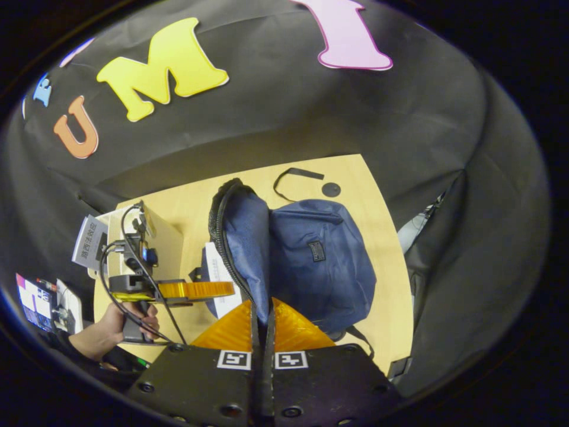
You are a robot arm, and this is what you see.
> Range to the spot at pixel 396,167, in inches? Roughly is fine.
approx. 23 in
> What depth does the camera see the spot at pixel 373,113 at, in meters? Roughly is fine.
approx. 0.42 m
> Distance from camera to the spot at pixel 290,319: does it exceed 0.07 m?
yes
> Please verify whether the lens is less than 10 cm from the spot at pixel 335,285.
no
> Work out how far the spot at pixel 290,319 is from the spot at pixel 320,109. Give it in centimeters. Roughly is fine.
approx. 51 cm
